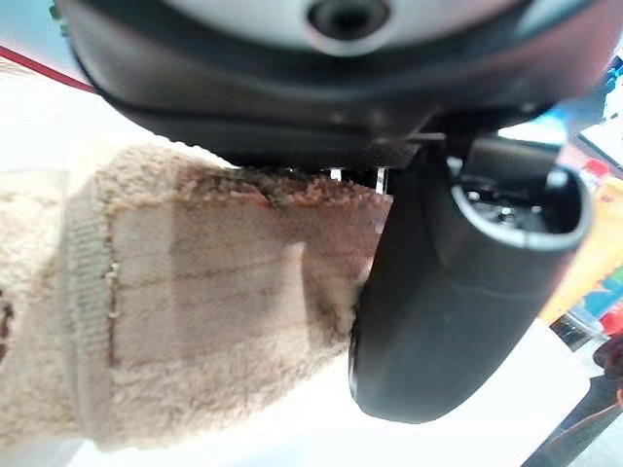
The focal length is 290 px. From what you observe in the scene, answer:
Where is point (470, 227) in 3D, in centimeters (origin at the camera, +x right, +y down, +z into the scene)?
(2.5, -0.3, 5.2)

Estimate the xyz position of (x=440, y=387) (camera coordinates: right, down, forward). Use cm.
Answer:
(3.0, 3.8, 7.8)

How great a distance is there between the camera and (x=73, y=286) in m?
0.067

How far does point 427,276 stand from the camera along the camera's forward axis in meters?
0.062

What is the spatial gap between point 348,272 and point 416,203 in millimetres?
28

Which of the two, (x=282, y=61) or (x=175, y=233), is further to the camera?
(x=175, y=233)

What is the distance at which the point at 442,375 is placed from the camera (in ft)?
0.244

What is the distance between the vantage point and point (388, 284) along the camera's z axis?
0.073 metres

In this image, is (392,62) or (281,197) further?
(281,197)

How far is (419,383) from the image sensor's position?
78mm

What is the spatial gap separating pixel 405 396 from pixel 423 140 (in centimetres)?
6.7

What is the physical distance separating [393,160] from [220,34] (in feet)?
0.148

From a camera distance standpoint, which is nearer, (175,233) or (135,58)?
(135,58)

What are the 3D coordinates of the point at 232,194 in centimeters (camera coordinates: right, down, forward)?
(-2.2, -1.2, 6.8)

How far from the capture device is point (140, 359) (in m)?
0.071

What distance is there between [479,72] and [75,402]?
0.371ft

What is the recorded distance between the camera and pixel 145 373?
0.072 meters

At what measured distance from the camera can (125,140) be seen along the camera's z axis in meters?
0.066

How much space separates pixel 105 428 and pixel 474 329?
0.094 m

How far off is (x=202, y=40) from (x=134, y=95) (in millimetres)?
20

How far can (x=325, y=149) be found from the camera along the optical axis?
0.213 ft
